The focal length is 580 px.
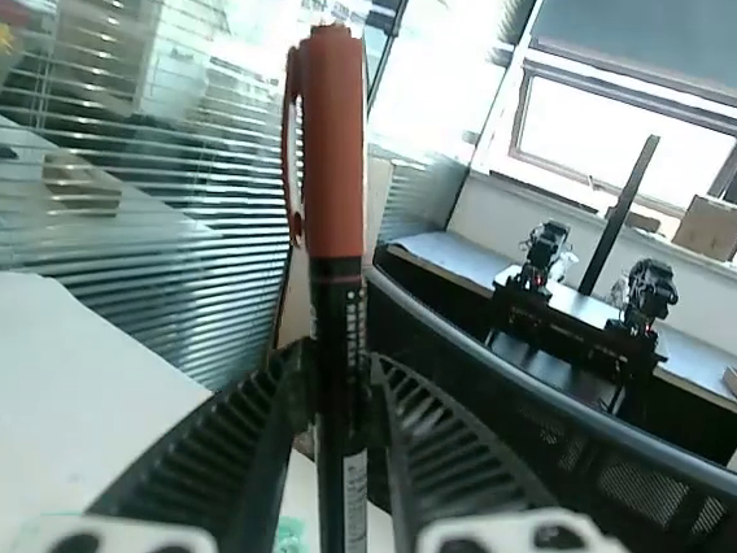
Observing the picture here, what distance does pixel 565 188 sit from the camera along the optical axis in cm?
216.5

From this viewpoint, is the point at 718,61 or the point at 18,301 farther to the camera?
the point at 718,61

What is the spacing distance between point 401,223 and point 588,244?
693 millimetres

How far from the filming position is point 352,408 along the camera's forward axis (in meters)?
0.128

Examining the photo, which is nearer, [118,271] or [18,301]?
[18,301]

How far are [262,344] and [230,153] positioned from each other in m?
0.528

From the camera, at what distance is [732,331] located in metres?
2.039

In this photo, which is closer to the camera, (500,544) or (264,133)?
(500,544)

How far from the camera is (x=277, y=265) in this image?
1.378 meters

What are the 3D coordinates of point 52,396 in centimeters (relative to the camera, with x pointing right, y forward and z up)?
(-33.0, 61.3, -12.5)

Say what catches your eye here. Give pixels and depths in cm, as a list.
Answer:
- pen [332,281]: 11.7 cm

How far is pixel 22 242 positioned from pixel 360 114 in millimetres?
868

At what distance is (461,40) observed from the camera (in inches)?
66.70

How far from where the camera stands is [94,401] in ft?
2.063

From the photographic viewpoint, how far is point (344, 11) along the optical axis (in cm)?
122.1

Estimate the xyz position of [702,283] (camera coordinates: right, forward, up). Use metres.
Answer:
(1.165, 2.058, -0.024)

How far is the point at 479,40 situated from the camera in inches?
71.34

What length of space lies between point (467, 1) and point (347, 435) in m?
1.724
